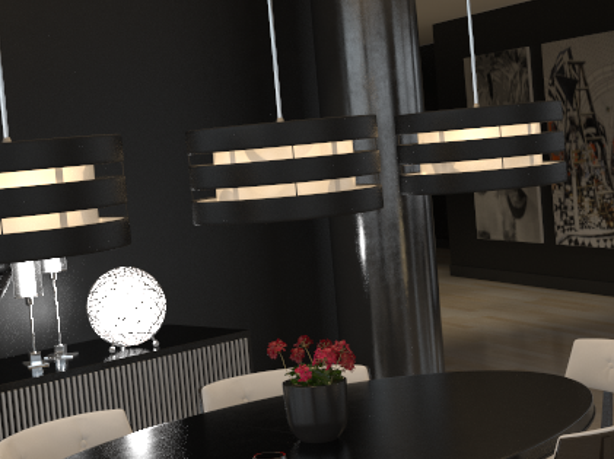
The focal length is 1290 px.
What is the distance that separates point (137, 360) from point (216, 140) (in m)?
2.31

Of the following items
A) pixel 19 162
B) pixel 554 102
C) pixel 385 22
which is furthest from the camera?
pixel 385 22

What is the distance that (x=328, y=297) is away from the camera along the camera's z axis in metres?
7.24

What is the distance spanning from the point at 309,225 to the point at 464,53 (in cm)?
673

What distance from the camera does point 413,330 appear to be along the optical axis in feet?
22.0

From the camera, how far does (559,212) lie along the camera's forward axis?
12129mm

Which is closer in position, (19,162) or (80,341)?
(19,162)

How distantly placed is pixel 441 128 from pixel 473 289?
353 inches

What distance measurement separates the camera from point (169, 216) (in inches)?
253

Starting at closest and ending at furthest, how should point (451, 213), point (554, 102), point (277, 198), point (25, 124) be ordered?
1. point (277, 198)
2. point (554, 102)
3. point (25, 124)
4. point (451, 213)

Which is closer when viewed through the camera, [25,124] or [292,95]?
[25,124]

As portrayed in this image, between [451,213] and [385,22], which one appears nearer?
[385,22]

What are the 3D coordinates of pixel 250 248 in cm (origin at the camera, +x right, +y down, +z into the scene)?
(-30, 10, 682)

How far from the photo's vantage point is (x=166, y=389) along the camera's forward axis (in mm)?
5622

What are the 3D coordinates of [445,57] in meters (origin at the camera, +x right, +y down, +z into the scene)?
(1.46, -1.83, 13.79)

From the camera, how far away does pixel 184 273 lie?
21.3 feet

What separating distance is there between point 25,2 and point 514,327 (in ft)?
18.5

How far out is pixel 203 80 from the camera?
6594mm

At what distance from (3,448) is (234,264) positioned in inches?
120

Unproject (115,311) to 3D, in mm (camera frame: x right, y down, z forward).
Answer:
(-830, 355, 5548)

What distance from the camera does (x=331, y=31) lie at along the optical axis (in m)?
6.66

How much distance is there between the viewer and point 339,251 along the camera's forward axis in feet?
22.3

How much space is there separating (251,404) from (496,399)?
800mm
